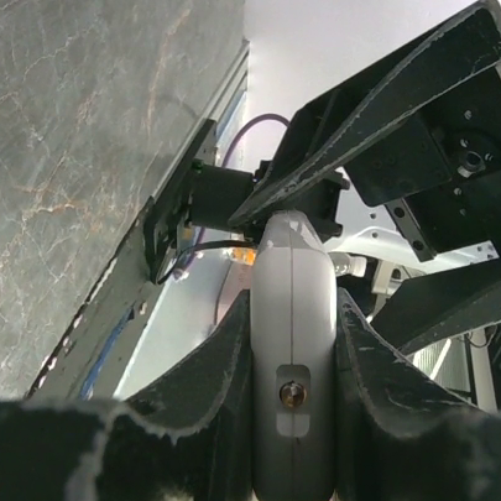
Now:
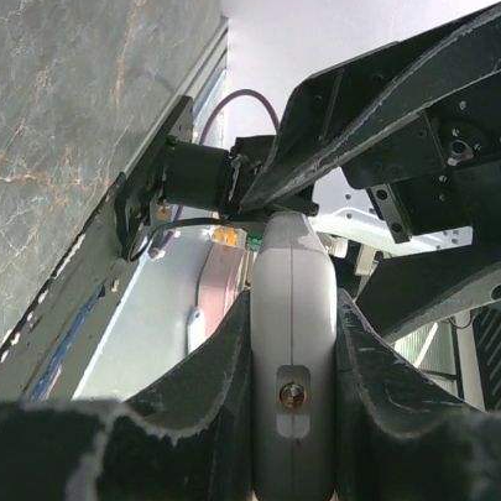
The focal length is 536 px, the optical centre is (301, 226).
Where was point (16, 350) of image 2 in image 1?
[53, 375]
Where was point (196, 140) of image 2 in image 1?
[219, 162]
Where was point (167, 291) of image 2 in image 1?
[190, 311]
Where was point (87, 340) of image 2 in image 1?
[116, 363]
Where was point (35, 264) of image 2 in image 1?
[71, 290]
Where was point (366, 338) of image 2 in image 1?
on the gripper
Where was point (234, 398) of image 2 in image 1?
on the gripper
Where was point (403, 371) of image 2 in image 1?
on the gripper
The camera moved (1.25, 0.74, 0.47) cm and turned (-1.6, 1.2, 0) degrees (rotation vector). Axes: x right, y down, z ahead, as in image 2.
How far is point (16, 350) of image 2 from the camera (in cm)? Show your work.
Match in image 1: (53, 375)
Lens distortion: small
Corrected for the turn = (53, 375) rotated by (1.6, -1.2, 0) degrees = (41, 360)
Shift in x = 41 - 16 = 25 px
Pixels from centre = 41 - 301 = -260 px
Depth = (focal length * move right - pixels from centre * move ahead) / shift = (536 * 1.25 - (-260) * 0.47) / 25 = (670 - (-122.2)) / 25 = 792.2 / 25 = 31.7 cm
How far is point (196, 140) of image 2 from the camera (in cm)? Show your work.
Match in image 1: (219, 162)
Lens distortion: small
Corrected for the turn = (219, 162) rotated by (1.6, -1.2, 0) degrees = (207, 147)
Shift in x = 207 - 196 = 11 px
Pixels from centre = 207 - 301 = -94 px
Depth = (focal length * move right - pixels from centre * move ahead) / shift = (536 * 1.25 - (-94) * 0.47) / 11 = (670 - (-44.18)) / 11 = 714.18 / 11 = 64.9 cm
